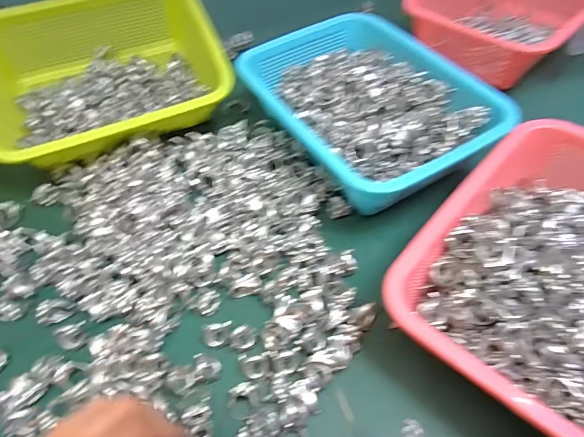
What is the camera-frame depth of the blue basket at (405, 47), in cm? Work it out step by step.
Edge pixels: (236, 62), (521, 120)
Physical span across the view ≈ 32.2 cm
Span in the image = √((521 − 236)² + (120 − 62)²) = 291 px
Focal length ≈ 380 px
Distance from the camera = focal length × physical span / span in the image = 380 × 32.2 / 291 = 42.0 cm
